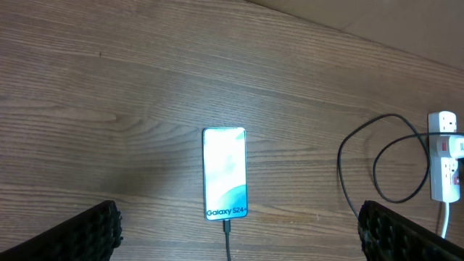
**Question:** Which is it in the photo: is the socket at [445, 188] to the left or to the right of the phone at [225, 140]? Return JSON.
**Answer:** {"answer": "right"}

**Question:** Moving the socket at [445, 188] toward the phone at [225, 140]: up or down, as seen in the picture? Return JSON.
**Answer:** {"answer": "up"}

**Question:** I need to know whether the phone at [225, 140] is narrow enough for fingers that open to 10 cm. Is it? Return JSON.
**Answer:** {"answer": true}

